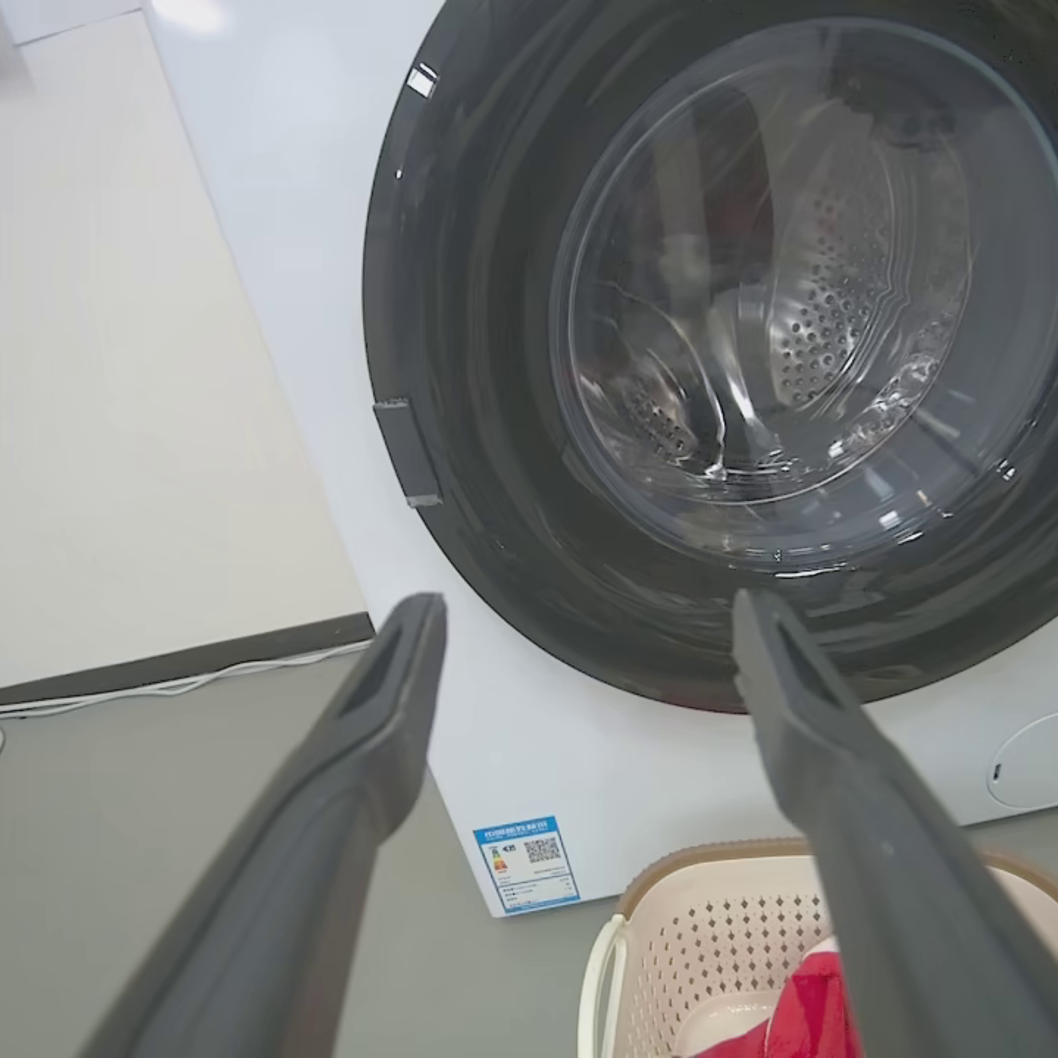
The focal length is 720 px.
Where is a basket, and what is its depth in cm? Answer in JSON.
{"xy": [717, 923], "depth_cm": 53.3}
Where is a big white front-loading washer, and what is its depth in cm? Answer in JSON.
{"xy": [763, 299], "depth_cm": 43.3}
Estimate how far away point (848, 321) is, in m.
0.45
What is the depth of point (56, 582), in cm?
109.0
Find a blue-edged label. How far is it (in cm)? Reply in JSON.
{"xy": [522, 847], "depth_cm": 58.8}
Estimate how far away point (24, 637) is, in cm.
112.8
